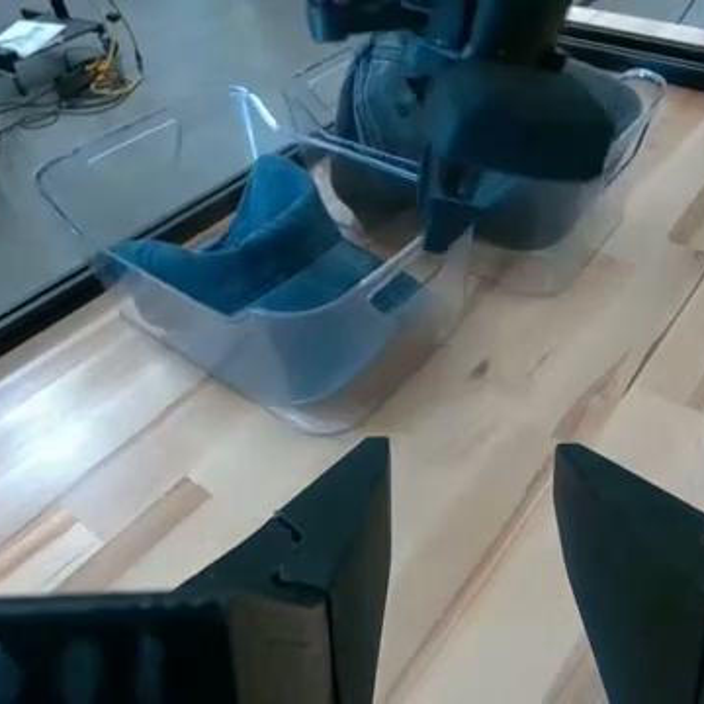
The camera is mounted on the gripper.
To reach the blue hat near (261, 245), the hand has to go left.
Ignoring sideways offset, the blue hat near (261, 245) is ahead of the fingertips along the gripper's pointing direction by 289 millimeters.
